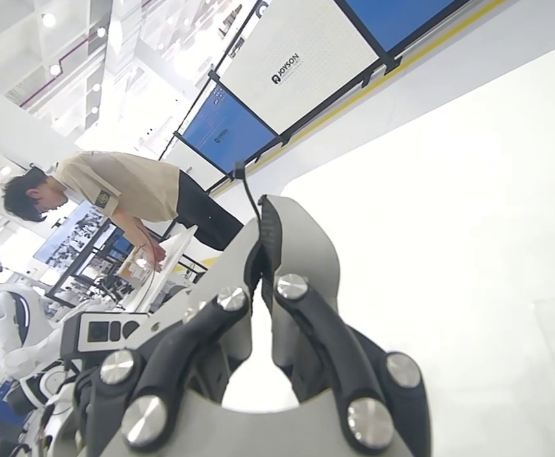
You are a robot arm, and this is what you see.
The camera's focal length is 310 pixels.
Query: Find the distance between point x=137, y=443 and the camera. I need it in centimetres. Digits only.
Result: 5.5
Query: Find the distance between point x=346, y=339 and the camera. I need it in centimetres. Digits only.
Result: 7.5
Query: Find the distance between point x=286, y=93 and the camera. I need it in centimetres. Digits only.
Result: 274.6
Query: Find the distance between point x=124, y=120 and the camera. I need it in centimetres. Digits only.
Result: 542.5
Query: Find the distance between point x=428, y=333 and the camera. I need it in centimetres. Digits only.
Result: 28.2
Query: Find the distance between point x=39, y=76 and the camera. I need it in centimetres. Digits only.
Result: 429.3
